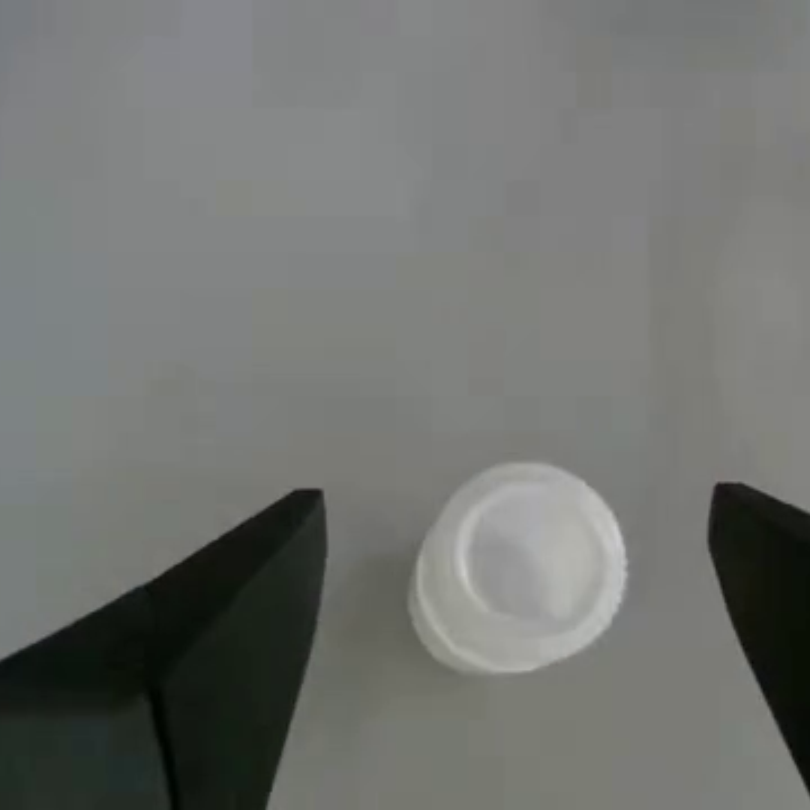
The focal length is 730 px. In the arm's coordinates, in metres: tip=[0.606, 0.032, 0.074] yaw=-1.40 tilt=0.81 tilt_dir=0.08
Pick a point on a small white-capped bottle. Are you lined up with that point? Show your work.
Small white-capped bottle: pixel (518, 568)
Where the gripper would land, going straight down: (533, 522)
Gap right in the image ≈ -0.003 m
Gap up in the image ≈ -0.008 m
Image right, in the arm's axes = (cos(yaw), sin(yaw)) = (cos(-1.40), sin(-1.40)) = (0.170, -0.985)
Image up, in the arm's axes = (-sin(yaw), cos(yaw)) = (0.985, 0.170)
Move = gap right × image right + gap up × image up = -0.003 × (0.170, -0.985) + (-0.008) × (0.985, 0.170) = (-0.008, 0.002) m
Target = tip + move = (0.606, 0.032) + (-0.008, 0.002) = (0.598, 0.034) m
Length of the move = √((-0.008)² + 0.002²) = 0.008 m
Lined up (within 0.02 m)? 0.008 < 0.02, so yes
